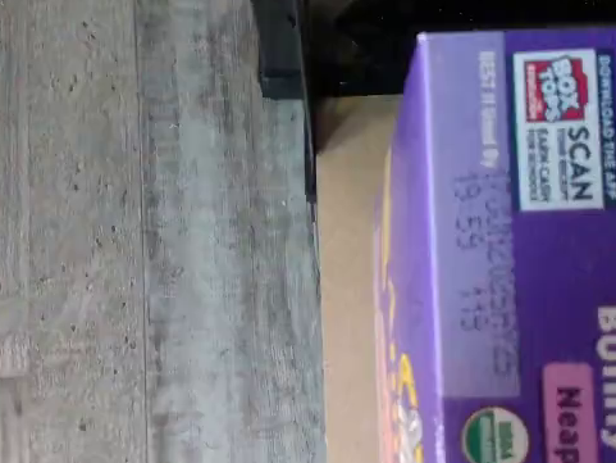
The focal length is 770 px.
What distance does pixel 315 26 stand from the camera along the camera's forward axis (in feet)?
0.894

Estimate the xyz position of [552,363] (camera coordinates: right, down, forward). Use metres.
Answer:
(0.036, 0.020, 0.114)

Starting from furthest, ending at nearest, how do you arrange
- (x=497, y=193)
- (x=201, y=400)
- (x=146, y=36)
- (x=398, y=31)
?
(x=146, y=36)
(x=201, y=400)
(x=398, y=31)
(x=497, y=193)

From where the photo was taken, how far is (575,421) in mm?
112

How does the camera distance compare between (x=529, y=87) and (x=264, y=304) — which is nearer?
(x=529, y=87)

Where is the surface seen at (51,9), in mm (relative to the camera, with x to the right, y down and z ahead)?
(-133, -115, 412)

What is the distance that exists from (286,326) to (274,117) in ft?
0.355

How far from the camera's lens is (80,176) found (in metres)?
0.399

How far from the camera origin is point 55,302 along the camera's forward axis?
39.0cm

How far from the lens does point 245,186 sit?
0.398m

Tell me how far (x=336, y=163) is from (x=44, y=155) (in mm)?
165

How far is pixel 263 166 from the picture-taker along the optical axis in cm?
40.0

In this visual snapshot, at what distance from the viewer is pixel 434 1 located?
0.254 m

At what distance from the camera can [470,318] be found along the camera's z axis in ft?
0.379

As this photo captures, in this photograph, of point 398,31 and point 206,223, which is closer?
point 398,31

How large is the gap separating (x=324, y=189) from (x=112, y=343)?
0.467 ft

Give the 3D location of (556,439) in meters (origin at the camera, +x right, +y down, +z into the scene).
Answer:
(0.037, 0.030, 0.112)

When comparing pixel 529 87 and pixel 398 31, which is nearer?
pixel 529 87

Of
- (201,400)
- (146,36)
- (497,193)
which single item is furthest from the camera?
(146,36)

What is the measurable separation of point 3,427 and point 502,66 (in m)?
0.339

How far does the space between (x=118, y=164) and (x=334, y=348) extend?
0.159m

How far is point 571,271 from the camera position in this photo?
11.5cm
